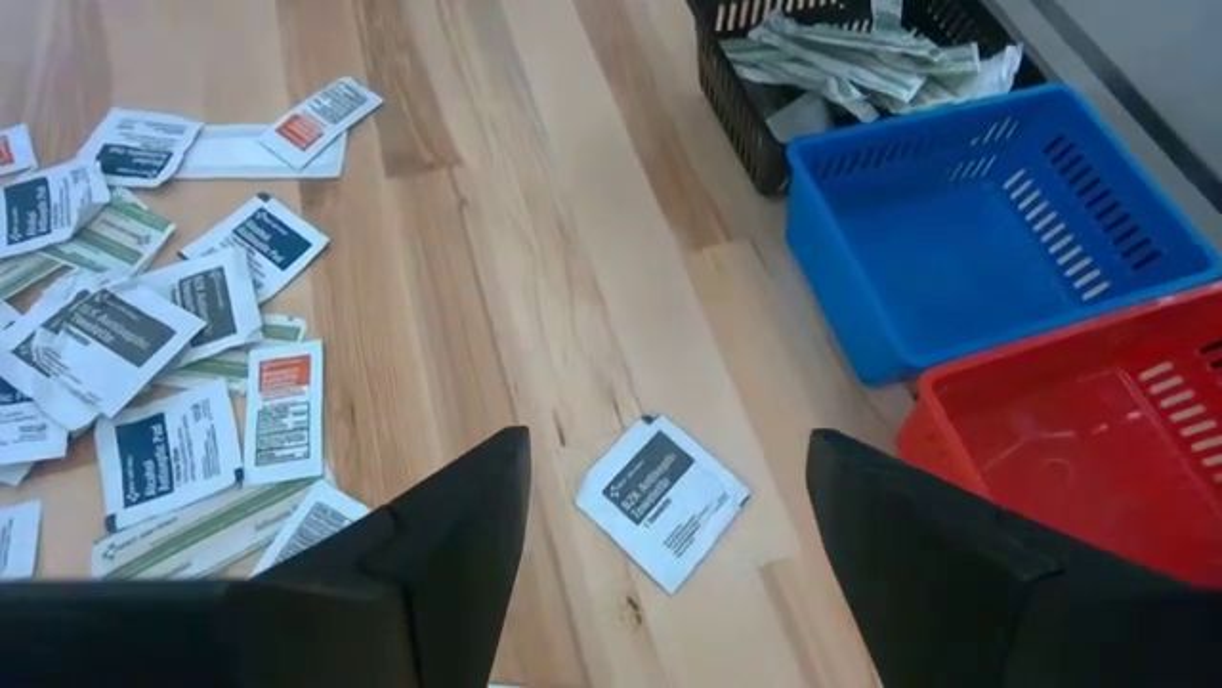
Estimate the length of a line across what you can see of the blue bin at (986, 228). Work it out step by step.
True size ≈ 15.1 cm
Edge pixels: (805, 273), (1138, 168)
Apparent size = sqrt((1138 - 805)^2 + (273 - 168)^2) = 349 px
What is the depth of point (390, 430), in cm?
26.3
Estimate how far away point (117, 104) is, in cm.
33.0
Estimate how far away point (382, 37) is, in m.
0.364
